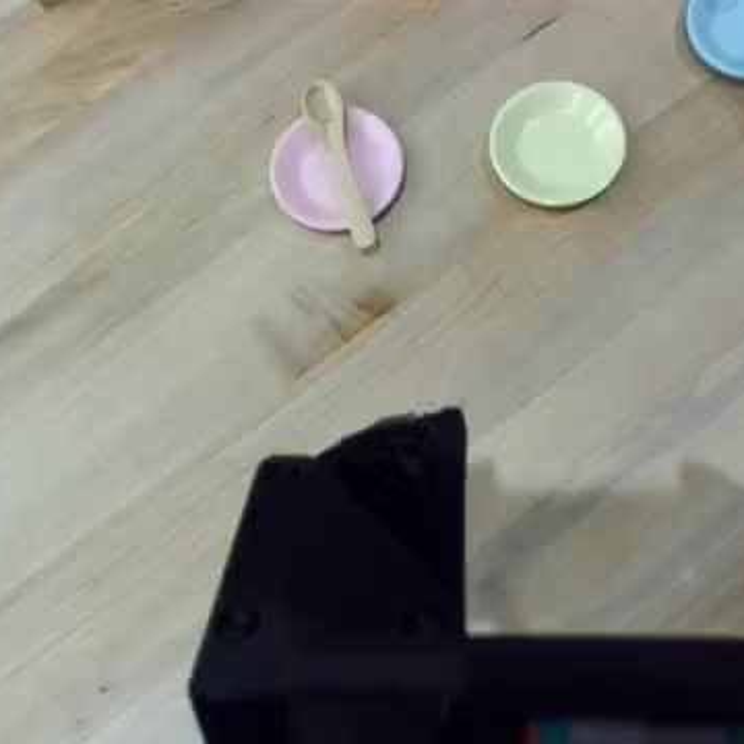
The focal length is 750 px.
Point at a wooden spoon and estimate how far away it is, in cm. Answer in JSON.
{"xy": [323, 102], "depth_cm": 46.3}
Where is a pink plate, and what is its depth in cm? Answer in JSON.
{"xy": [300, 166], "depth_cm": 45.1}
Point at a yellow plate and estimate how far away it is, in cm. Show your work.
Location: (559, 127)
Endpoints: (490, 144), (625, 144)
Size in pixels = 625 - 490 = 135 px
Actual size ≈ 7.8 cm
Distance = focal length · actual size / size in pixels = 750 · 7.8 / 135 = 43.3 cm
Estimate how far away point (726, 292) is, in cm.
42.6
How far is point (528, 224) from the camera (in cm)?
44.0
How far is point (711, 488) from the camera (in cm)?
40.4
